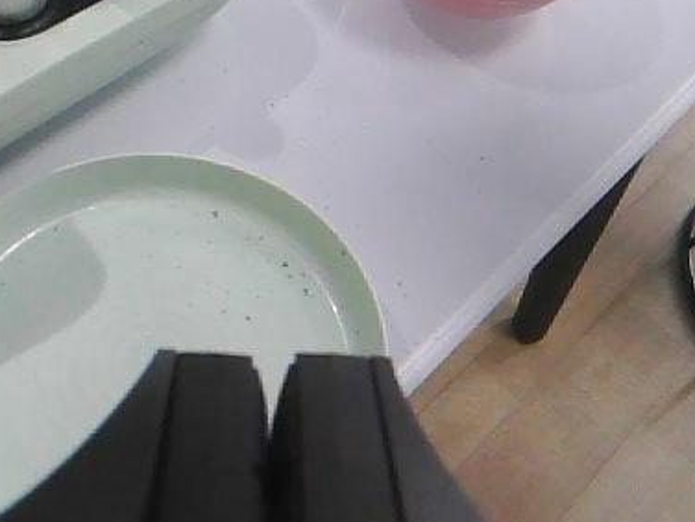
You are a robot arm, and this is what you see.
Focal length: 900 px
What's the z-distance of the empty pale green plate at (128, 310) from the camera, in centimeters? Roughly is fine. Around 37 centimeters
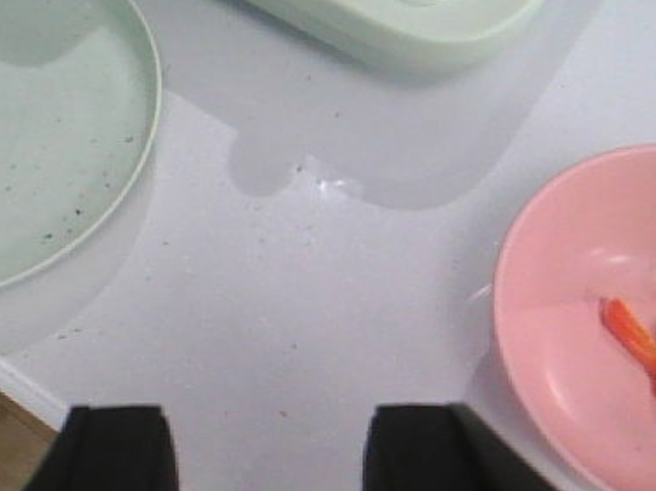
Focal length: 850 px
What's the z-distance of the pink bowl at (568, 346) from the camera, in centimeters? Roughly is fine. Around 34 centimeters
